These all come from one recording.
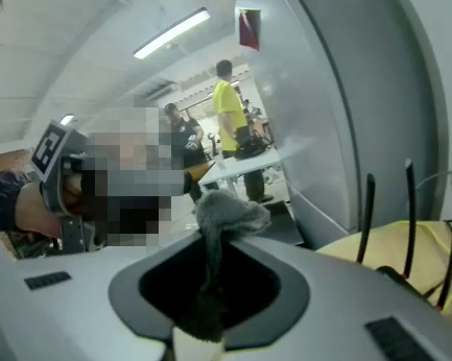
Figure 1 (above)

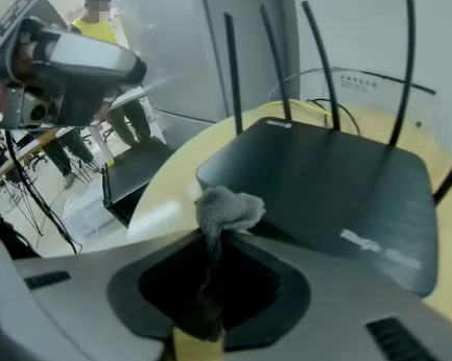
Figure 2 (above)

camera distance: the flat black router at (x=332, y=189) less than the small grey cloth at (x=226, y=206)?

no

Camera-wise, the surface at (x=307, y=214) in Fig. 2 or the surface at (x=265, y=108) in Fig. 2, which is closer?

Pretty sure it's the surface at (x=307, y=214) in Fig. 2.

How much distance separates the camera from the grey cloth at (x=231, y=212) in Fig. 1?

108 mm from the camera.

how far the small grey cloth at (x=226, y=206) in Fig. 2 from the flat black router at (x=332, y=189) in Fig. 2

It comes to 103 mm.

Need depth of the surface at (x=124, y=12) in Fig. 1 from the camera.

Roughly 966 mm from the viewpoint.

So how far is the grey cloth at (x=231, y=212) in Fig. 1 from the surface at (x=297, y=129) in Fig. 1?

approx 486 mm

